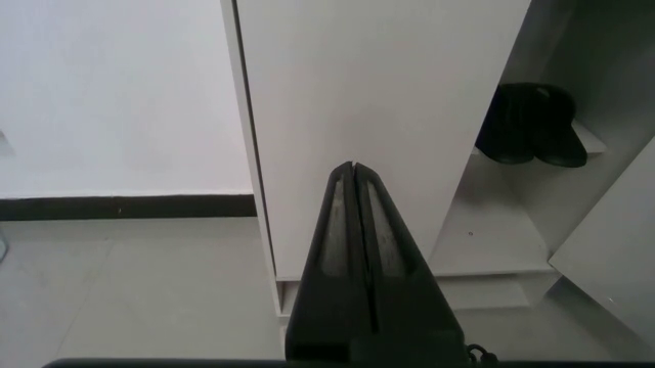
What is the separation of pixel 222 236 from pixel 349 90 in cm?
49.0

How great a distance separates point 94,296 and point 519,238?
2.343ft

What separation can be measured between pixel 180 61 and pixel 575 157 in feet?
1.74

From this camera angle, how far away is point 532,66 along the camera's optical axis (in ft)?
1.70

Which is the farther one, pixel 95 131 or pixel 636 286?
pixel 95 131

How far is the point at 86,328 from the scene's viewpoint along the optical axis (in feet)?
1.75

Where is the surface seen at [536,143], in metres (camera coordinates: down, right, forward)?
(-0.052, 0.250, 0.392)

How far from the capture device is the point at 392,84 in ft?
0.88

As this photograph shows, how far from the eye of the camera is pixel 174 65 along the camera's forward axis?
494 millimetres

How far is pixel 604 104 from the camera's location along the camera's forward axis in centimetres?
41.3

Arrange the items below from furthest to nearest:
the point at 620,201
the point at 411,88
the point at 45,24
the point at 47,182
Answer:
the point at 47,182
the point at 45,24
the point at 620,201
the point at 411,88

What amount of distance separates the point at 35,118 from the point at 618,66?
2.729 feet

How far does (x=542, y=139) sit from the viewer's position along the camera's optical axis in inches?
15.61

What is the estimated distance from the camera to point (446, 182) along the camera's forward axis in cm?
35.1

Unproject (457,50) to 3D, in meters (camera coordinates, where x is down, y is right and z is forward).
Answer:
(-0.105, 0.101, 0.254)

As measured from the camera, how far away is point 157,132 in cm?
57.0

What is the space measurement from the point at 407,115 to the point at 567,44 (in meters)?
0.36

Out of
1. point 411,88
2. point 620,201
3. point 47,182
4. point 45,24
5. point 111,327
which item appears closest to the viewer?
point 411,88

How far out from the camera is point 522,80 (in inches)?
20.93

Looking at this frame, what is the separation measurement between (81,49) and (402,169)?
480mm

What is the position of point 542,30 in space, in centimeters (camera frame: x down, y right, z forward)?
(-23.1, 31.9, 48.6)

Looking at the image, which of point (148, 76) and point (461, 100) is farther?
point (148, 76)

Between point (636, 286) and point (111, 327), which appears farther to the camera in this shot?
point (111, 327)
